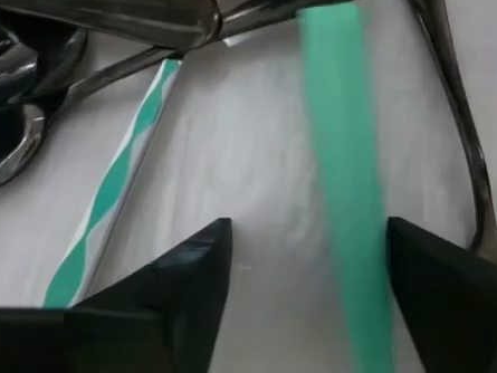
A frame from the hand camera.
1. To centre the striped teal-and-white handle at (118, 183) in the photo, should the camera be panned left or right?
Left
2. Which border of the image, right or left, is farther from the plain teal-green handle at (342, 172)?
Left
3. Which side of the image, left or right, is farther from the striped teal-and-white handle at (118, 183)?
Right
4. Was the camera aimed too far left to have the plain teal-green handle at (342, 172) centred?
Yes
